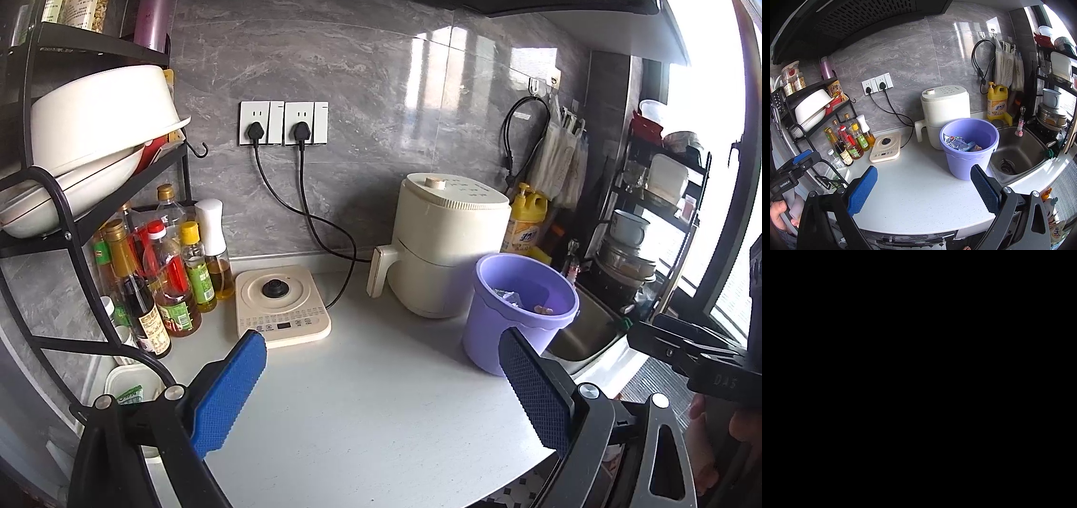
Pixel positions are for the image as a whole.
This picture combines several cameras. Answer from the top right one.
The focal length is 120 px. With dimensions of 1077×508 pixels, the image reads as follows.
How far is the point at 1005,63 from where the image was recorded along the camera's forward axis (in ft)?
1.466

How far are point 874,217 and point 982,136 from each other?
19.51 inches

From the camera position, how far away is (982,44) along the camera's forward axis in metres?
0.461

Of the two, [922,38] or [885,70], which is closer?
[922,38]

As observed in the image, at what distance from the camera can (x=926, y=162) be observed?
0.503 metres

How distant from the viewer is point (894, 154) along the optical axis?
549mm

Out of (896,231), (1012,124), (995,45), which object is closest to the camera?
(896,231)

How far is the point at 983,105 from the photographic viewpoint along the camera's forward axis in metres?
0.661

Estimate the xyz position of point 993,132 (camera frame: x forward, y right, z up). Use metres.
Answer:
(0.339, 0.231, 0.000)

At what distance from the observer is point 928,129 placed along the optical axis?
0.521 meters

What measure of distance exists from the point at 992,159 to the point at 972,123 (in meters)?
0.343

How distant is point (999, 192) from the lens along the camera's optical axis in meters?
0.060

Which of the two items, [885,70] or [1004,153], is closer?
[885,70]

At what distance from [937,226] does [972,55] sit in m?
0.762

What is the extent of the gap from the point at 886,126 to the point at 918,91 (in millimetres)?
291

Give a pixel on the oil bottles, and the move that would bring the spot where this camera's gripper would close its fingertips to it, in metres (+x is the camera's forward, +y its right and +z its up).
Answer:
[850,140], offset (0.431, -0.400, -0.012)

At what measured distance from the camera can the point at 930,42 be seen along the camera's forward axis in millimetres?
473

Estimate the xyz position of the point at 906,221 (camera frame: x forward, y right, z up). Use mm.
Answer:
(292, -53, -282)
